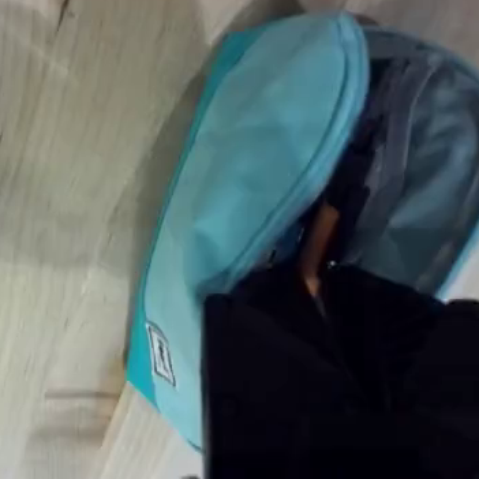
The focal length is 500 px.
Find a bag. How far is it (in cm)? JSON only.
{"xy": [341, 101], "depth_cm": 18.1}
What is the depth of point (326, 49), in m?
0.188
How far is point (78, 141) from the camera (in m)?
0.232
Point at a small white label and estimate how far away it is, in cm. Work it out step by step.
Pixel: (160, 348)
Edge pixels: (154, 326), (165, 380)
Span in pixels = √((165 − 154)² + (380 − 326)²) = 55 px
True span ≈ 2.5 cm
Distance from the camera = focal length × true span ÷ span in pixels = 500 × 2.5 ÷ 55 = 22.7 cm
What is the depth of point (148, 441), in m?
0.335
